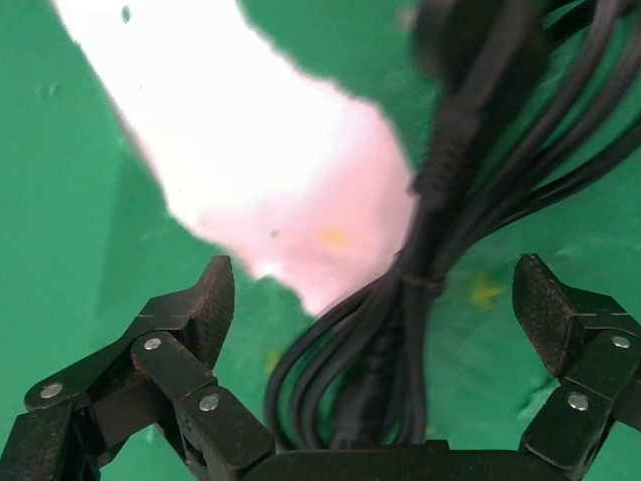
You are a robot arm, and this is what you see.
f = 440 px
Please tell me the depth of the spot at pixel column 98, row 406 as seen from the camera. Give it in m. 0.097 m
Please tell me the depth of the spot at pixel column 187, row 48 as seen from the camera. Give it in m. 0.157 m
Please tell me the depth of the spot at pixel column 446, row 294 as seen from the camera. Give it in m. 0.170 m
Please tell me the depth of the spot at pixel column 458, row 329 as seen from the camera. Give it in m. 0.173 m
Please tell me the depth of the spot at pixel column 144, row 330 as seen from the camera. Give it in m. 0.114 m
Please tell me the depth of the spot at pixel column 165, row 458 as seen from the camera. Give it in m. 0.226 m
